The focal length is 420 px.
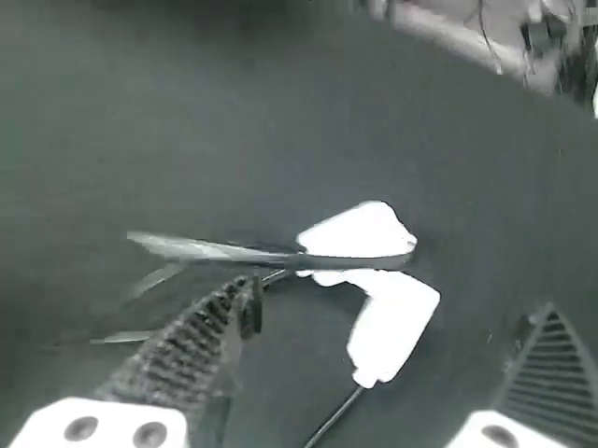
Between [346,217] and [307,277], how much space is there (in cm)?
4.2

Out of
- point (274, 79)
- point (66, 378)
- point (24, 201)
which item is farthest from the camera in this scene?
point (274, 79)

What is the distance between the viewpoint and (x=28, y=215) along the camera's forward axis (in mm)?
246

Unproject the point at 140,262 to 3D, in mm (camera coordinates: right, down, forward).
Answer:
(-87, 25, 241)

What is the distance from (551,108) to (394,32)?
11.6cm

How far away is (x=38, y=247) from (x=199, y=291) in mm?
95

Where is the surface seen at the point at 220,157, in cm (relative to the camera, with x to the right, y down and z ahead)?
(-4.5, -3.8, 26.2)

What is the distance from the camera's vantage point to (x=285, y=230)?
0.25 metres

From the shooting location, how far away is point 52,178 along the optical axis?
25.4cm

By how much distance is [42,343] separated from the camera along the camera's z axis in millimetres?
227

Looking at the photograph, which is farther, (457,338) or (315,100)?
(315,100)

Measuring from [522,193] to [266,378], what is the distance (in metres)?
0.19

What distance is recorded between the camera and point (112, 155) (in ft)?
0.85

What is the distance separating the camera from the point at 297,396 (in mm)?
225

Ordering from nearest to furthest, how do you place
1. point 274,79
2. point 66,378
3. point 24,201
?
point 66,378 < point 24,201 < point 274,79

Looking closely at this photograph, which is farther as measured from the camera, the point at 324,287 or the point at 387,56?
the point at 387,56

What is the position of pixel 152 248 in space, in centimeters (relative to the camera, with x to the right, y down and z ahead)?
(-8.1, 1.8, 24.4)

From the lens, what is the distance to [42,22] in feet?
0.94

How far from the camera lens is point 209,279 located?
240mm

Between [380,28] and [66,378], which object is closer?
[66,378]

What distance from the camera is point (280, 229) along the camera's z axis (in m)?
0.25

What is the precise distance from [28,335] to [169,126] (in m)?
0.14

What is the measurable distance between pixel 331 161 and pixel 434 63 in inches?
4.04
